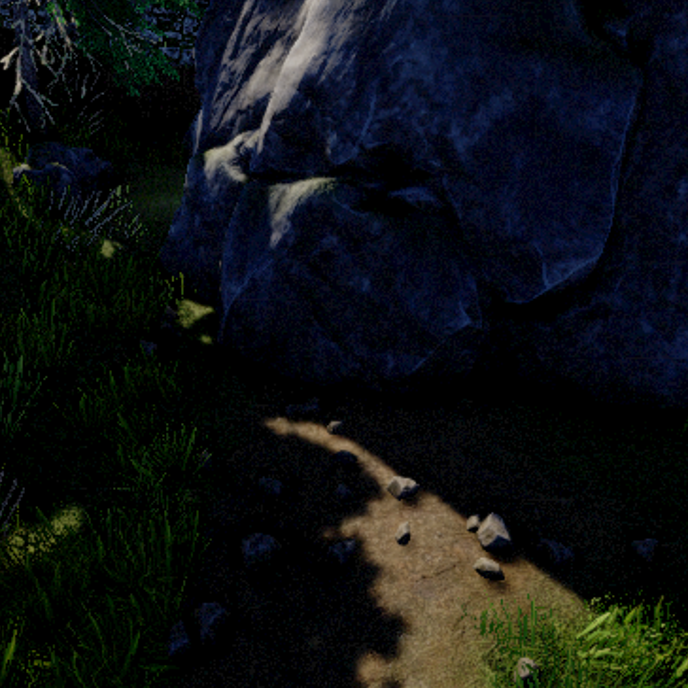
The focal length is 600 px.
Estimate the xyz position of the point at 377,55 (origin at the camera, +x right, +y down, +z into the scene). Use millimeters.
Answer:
(370, -3133, 6255)

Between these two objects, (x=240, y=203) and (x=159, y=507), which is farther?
(x=240, y=203)

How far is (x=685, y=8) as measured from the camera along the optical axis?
20.2ft

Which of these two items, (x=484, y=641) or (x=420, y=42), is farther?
(x=420, y=42)

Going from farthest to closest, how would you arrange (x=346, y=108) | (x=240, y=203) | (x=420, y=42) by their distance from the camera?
(x=240, y=203) > (x=346, y=108) > (x=420, y=42)

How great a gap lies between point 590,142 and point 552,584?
4.44m

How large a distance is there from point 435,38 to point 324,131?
1568 mm

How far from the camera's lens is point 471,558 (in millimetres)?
5066

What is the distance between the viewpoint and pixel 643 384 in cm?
691

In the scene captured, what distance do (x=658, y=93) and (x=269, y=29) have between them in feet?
17.6

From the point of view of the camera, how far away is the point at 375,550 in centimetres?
513

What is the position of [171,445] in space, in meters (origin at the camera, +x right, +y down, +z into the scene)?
(-1.68, 0.96, 6.27)

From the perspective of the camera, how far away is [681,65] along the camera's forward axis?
245 inches

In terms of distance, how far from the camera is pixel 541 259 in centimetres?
628

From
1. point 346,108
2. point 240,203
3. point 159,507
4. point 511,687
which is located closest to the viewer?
point 511,687

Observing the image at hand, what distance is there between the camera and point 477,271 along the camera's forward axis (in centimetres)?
649

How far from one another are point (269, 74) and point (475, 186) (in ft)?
12.6

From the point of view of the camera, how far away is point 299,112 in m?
6.98

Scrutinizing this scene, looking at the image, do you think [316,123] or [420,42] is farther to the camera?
[316,123]

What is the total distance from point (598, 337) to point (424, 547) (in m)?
3.38

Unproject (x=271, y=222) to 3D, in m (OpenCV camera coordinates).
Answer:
(-0.85, -1.50, 7.24)

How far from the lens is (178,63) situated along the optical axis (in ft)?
75.7

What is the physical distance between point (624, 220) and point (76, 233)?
7873mm
